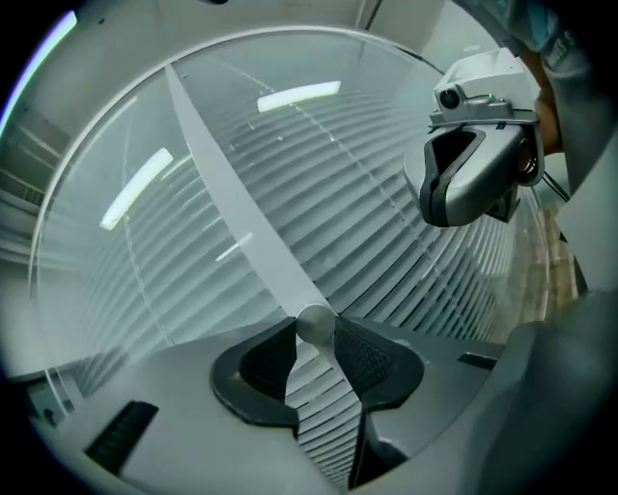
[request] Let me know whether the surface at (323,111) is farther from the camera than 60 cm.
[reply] no
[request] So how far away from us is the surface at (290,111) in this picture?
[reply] 9.5 in.
